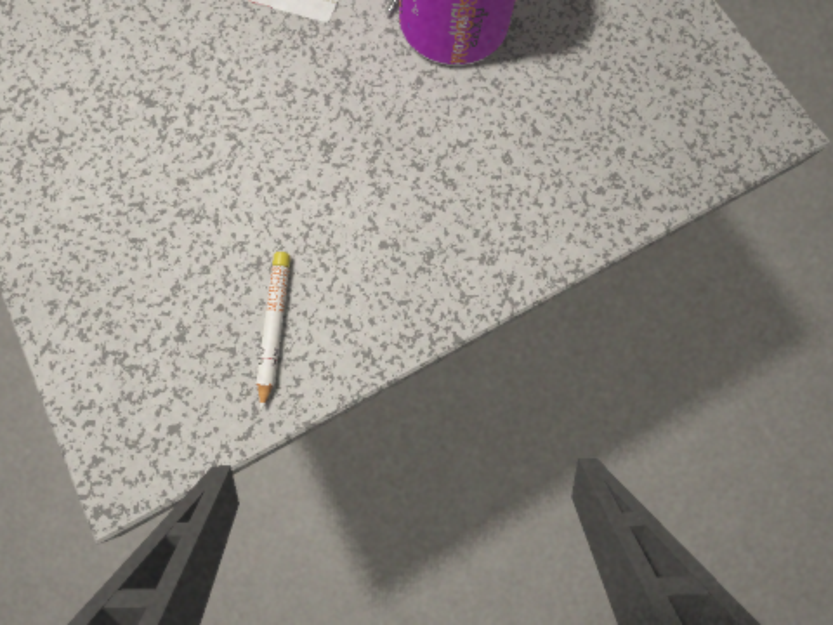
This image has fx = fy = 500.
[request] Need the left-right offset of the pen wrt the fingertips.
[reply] Looks like 7.1 centimetres to the left.
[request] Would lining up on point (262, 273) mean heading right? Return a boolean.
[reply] false
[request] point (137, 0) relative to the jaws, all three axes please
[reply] 17.7 centimetres to the left, 10.9 centimetres up and 33.1 centimetres forward in the hand's frame.
